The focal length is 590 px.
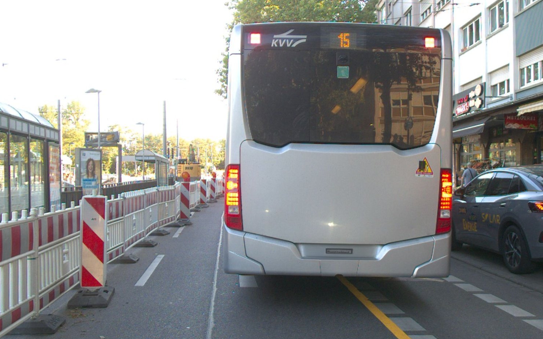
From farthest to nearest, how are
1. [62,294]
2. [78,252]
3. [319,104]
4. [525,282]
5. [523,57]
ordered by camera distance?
[523,57], [525,282], [78,252], [62,294], [319,104]

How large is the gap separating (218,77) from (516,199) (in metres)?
36.0

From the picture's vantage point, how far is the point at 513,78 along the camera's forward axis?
896 inches

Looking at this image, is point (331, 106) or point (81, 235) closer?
point (331, 106)

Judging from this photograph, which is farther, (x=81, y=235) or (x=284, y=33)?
(x=81, y=235)

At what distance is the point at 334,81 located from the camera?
6.27 metres

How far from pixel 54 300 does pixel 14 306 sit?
1.24 meters

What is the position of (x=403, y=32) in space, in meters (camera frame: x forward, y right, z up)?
(6.26, 1.42, 1.40)

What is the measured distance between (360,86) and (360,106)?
20 cm

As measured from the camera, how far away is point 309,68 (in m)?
6.26

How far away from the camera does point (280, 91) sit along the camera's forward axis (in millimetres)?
6296

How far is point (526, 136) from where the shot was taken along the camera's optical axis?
22.4 meters

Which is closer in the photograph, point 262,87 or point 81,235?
point 262,87

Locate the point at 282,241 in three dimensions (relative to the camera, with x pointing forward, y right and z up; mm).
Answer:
(6236, 112, -729)

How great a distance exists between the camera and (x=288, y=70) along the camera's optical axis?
246 inches

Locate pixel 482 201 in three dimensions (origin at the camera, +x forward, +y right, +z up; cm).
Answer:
(1018, 368, -53)

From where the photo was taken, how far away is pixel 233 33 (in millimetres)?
6408

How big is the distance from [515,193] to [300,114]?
4.70 metres

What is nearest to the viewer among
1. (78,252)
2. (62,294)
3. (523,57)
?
(62,294)

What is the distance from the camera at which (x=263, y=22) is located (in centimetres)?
633

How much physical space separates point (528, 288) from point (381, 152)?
338 centimetres

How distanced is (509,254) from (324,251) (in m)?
4.52

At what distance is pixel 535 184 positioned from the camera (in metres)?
8.81
